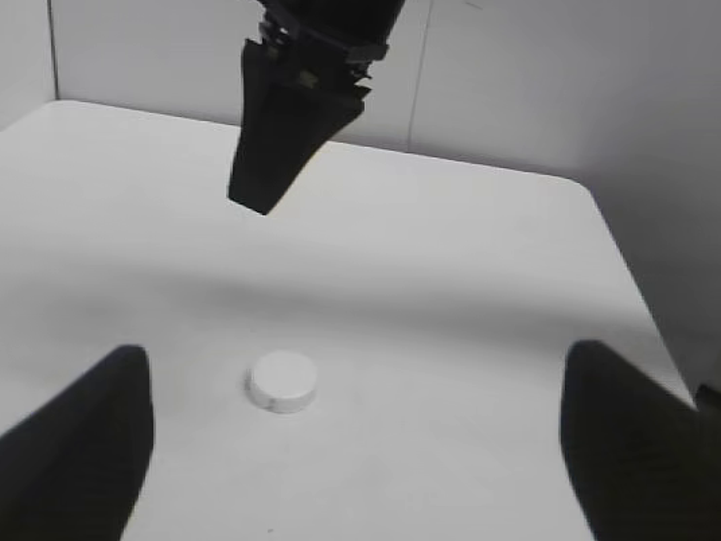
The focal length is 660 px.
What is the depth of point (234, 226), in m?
0.520
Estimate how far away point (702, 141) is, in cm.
64.6
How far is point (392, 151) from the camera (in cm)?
67.6
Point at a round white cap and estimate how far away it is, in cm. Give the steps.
Position in the image: (281, 382)
Edge pixels: (248, 382), (316, 382)
Size in pixels = 316 - 248 = 68 px
Actual size ≈ 3.9 cm
Depth = focal length × actual size / size in pixels = 660 × 3.9 / 68 = 37.9 cm
